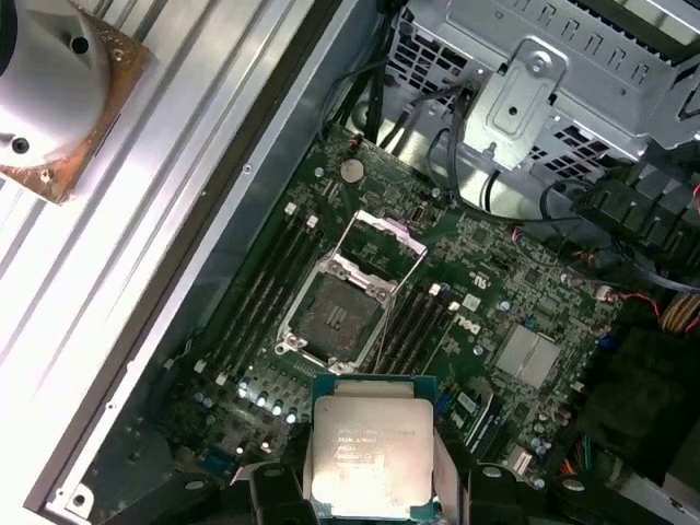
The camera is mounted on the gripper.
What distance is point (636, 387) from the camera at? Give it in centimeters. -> The depth is 31.5 centimeters.
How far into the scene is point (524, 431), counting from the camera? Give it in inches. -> The camera is 14.8 inches from point (524, 431).
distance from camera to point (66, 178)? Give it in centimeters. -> 37.1 centimeters.
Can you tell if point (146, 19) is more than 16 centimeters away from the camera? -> Yep
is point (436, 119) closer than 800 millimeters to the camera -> Yep
